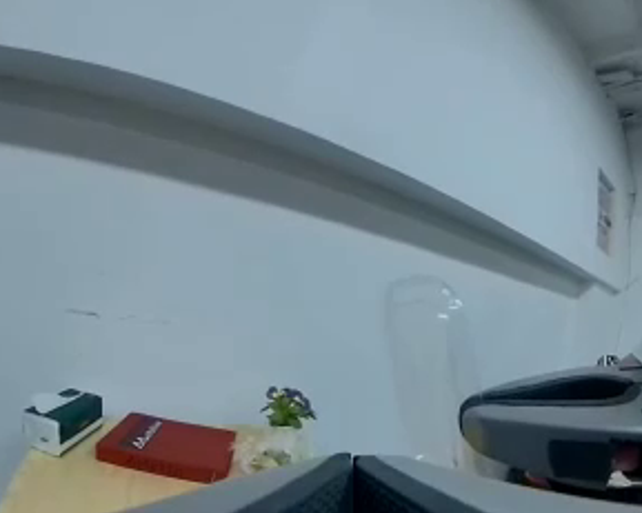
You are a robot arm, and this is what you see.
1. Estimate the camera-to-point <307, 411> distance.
roughly 70.1 cm
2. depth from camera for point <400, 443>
roughly 111.2 cm
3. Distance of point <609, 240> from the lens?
roughly 196.9 cm
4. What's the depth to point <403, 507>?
roughly 6.8 cm
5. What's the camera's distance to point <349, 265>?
roughly 100.8 cm
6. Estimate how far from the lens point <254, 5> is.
roughly 71.6 cm
